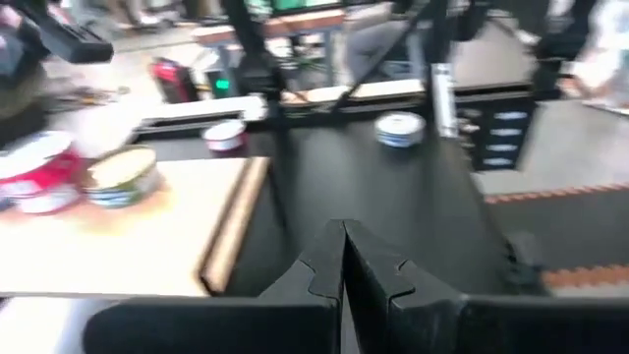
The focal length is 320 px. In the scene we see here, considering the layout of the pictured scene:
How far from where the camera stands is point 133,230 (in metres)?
0.336

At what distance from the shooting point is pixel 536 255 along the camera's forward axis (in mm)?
358

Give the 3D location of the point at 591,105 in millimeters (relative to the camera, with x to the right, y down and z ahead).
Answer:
(1895, -512, 2172)

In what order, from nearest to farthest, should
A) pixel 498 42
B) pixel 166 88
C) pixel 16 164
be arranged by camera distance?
pixel 16 164
pixel 166 88
pixel 498 42

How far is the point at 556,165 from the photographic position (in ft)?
5.807

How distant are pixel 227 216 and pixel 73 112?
13.170 feet

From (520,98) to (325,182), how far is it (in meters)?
0.476

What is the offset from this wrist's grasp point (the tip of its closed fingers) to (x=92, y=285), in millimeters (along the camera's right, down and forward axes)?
(-212, 77, 176)

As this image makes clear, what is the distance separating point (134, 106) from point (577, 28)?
3.604 metres

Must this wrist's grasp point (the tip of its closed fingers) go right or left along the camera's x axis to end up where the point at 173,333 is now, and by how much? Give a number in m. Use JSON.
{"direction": "left", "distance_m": 0.025}

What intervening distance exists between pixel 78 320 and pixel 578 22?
976 mm

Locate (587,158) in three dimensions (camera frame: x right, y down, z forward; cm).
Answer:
(153.0, -11.9, 177.9)

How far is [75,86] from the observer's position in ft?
12.111

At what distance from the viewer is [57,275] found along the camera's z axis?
0.985 feet

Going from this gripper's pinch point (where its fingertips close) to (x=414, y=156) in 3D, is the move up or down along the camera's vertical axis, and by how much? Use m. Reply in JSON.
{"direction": "up", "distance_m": 0.063}

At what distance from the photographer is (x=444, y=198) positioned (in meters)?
0.517

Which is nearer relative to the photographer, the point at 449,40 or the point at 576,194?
the point at 449,40

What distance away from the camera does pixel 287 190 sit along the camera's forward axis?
58.3 centimetres

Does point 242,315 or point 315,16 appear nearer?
point 242,315

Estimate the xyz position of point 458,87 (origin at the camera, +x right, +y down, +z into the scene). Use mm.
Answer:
(340, -222, 759)

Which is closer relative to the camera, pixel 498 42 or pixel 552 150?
pixel 552 150

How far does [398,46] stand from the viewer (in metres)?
0.645

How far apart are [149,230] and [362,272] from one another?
0.317 meters

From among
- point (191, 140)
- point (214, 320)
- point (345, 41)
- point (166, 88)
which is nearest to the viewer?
point (214, 320)

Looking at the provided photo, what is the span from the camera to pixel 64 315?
0.442 m

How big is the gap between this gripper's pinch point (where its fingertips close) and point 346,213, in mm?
413

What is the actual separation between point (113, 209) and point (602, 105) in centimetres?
287.1
